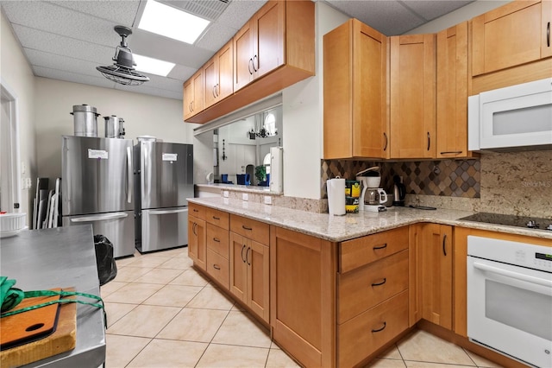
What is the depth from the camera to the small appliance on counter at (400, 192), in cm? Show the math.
Edges: (399, 175), (399, 206)
Real size parallel to the image plane ≈ 31.1 cm
Size in the image = 206 - 175 = 31 px
Focal length ≈ 260 px
Distance = focal length × real size / size in the image = 260 × 31.1 / 31 = 260.8 cm
